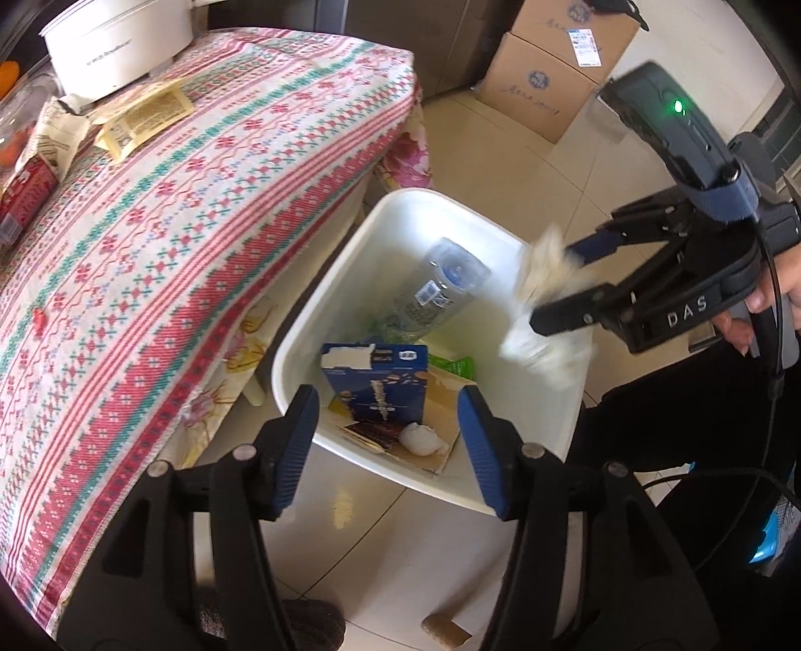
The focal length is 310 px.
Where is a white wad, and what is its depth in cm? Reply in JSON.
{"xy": [420, 438], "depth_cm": 34.8}
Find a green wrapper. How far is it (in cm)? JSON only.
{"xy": [458, 365], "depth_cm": 44.1}
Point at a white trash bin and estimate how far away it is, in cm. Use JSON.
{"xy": [300, 320], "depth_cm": 19.6}
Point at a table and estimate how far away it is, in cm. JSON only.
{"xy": [175, 225], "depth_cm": 15.5}
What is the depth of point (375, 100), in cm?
22.0
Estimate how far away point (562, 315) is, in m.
0.154
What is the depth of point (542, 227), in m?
0.664
